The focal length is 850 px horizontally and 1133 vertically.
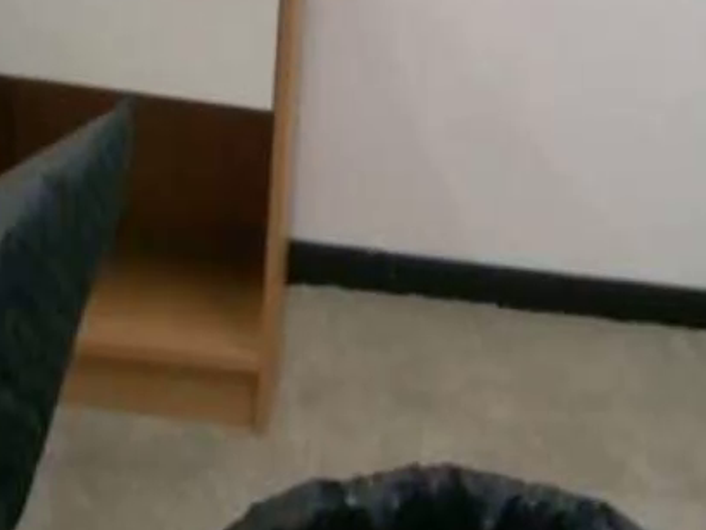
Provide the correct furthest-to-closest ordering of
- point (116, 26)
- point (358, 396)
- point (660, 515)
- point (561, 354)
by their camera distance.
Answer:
point (561, 354), point (358, 396), point (660, 515), point (116, 26)

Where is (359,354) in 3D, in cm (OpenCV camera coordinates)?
(1.1, 8.3, 109.8)

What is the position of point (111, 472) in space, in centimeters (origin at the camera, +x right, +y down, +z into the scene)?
(-23.8, 15.2, 86.6)

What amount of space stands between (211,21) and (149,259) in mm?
332

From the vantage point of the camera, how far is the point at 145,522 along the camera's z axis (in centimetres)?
82.0

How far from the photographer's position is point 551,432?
3.330 feet

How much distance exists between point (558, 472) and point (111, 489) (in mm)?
477

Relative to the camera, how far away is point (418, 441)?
967mm

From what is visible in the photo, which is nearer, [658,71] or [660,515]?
[660,515]

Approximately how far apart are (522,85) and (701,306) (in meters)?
0.379

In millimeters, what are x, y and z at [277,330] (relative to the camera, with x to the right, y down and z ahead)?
(-83, 52, 961)

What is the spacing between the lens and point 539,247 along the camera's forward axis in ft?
4.056

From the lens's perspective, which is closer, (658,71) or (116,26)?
(116,26)

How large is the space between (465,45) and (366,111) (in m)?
0.155

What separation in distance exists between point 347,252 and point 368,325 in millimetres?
106

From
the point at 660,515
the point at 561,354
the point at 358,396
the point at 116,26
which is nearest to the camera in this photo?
the point at 116,26

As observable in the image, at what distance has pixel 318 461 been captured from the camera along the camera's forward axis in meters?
0.920

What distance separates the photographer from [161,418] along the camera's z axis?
945 millimetres

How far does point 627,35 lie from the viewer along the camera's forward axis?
1.159 m

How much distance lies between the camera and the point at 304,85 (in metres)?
1.177

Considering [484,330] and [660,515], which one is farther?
[484,330]

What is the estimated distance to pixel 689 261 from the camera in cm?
124.4

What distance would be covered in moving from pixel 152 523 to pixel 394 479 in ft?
1.518
